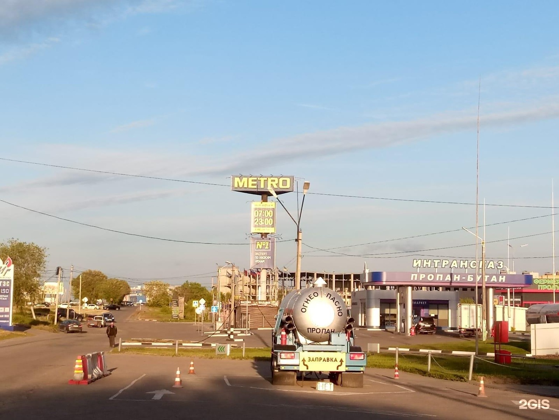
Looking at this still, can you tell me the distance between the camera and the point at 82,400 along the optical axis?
55.4ft

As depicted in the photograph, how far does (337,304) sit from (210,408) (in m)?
7.18

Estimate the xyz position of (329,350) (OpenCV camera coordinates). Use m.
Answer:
(1.54, 4.35, 21.09)

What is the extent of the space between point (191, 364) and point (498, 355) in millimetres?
16001

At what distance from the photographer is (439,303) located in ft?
255

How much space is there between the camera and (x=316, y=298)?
2186 cm

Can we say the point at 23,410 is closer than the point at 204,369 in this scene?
Yes

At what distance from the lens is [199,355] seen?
36750 mm

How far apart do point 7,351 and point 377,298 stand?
152ft

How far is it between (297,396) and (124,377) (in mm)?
7711

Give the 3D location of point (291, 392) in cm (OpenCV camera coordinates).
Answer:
(36, 534, 1995)

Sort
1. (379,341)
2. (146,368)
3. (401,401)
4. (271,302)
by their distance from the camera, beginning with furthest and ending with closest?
(271,302), (379,341), (146,368), (401,401)

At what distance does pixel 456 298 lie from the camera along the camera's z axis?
77.3 meters

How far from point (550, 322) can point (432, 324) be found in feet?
65.5

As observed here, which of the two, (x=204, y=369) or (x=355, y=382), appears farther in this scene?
(x=204, y=369)

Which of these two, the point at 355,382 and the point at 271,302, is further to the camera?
the point at 271,302

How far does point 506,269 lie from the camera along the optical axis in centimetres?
7131

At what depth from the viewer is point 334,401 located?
18031mm

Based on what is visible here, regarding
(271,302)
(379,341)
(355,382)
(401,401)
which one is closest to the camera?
(401,401)

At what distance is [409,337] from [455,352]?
3274 cm

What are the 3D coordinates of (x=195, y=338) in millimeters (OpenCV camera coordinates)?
(-6950, 10627, 56750)

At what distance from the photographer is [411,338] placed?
2394 inches

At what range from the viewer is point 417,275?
69562mm
